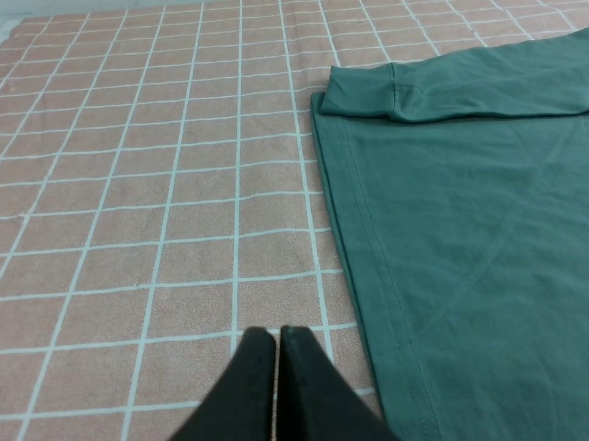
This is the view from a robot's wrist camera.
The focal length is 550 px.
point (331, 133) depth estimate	426mm.
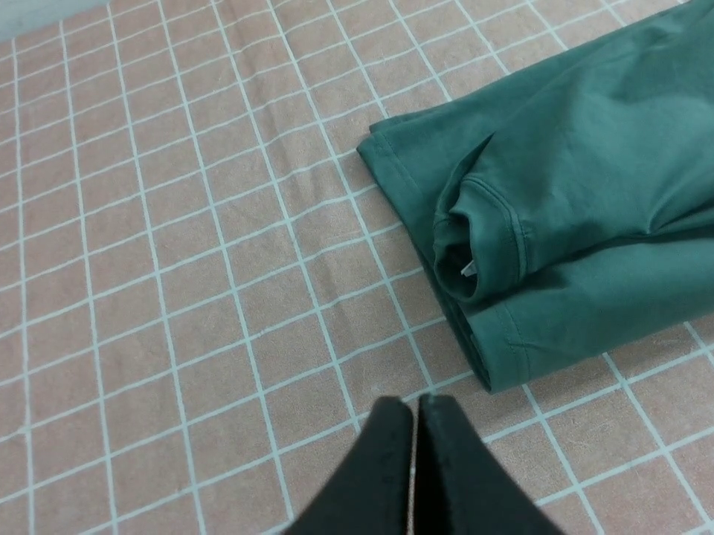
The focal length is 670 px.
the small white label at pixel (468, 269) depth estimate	367mm.
